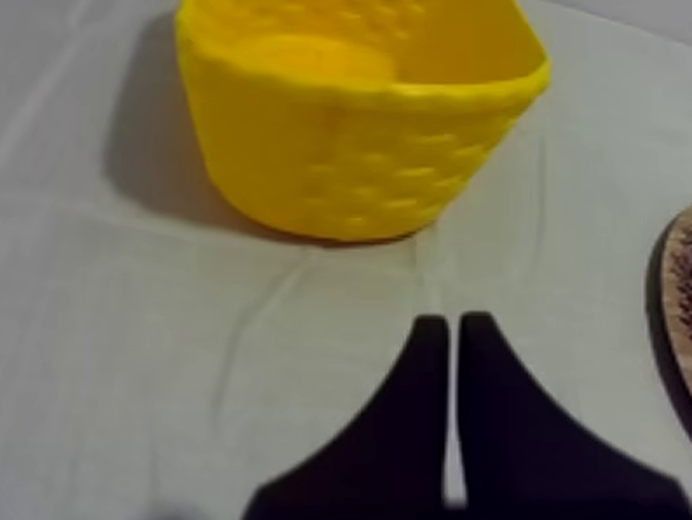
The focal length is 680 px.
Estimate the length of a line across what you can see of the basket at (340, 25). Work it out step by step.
Actual span ≈ 17.0 cm
Edge pixels: (176, 24), (513, 123)
Span in the image = sqrt((513 - 176)^2 + (123 - 24)^2) = 351 px
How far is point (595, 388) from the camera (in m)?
0.350
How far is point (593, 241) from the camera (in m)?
0.439
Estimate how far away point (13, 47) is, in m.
0.424
